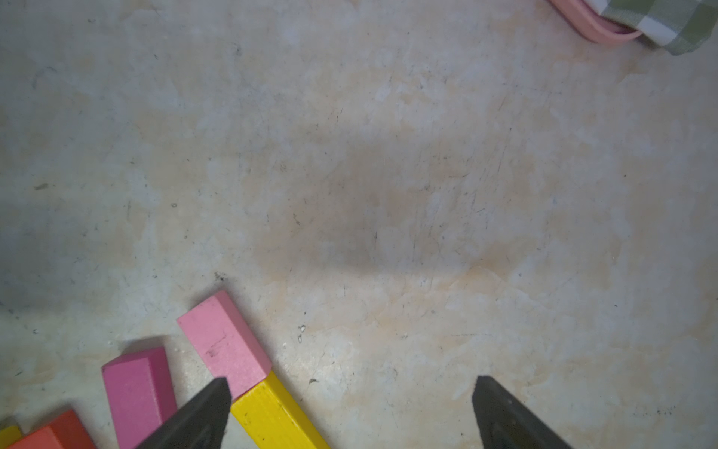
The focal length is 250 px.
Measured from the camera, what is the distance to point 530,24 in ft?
0.59

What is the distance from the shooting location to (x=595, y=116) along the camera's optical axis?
7.42 inches

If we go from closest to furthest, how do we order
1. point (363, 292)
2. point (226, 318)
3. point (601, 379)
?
point (226, 318), point (363, 292), point (601, 379)

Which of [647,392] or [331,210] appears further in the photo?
[647,392]

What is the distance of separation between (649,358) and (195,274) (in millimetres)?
353

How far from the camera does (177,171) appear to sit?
16.1 cm

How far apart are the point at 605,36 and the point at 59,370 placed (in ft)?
1.36

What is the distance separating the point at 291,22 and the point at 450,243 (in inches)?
6.89

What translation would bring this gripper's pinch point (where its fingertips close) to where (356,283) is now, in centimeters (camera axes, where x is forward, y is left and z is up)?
(8.1, -0.1, 1.9)

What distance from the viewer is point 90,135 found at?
0.510ft

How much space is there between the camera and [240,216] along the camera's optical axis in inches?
6.55

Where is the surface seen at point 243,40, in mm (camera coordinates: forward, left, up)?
(162, 72, 116)

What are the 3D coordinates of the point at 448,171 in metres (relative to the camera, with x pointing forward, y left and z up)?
(0.179, -0.067, 0.042)

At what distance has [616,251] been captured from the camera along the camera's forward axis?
19.6cm

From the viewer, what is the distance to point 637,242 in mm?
197

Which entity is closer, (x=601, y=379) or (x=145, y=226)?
(x=145, y=226)

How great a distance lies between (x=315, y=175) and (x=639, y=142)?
248mm

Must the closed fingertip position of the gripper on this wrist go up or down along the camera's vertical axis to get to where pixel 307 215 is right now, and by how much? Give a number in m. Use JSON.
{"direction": "up", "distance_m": 0.062}

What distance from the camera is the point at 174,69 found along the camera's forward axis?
0.16 m

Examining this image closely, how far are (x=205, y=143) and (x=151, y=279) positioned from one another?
0.09 metres

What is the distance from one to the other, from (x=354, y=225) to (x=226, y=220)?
8.5cm

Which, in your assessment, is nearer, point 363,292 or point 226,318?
point 226,318

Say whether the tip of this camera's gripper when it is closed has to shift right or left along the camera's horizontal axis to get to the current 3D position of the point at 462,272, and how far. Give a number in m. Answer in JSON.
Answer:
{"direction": "right", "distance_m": 0.078}

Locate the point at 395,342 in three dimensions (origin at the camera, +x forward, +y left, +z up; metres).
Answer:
(0.181, -0.029, -0.072)

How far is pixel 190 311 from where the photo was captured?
153 mm

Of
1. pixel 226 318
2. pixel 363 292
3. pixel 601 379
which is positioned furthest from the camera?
pixel 601 379

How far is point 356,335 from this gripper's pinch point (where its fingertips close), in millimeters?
84
